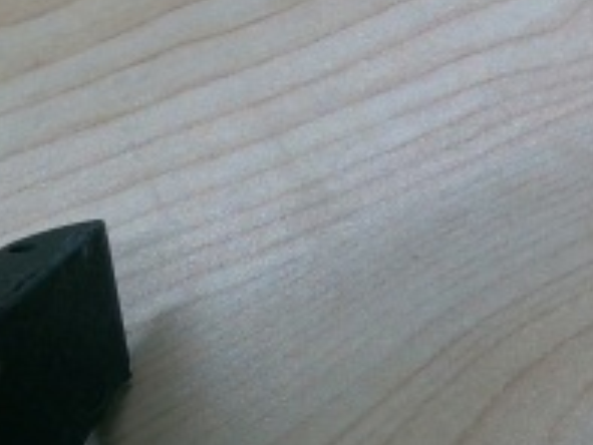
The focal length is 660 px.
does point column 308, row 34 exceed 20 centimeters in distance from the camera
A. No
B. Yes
A

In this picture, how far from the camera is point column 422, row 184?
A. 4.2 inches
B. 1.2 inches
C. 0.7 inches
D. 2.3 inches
A

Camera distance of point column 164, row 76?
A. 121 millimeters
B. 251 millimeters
A

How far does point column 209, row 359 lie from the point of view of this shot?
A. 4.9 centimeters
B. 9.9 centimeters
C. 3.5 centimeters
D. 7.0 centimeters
B

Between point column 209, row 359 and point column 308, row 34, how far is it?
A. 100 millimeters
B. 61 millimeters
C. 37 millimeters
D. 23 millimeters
B

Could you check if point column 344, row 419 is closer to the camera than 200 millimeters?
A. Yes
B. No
A

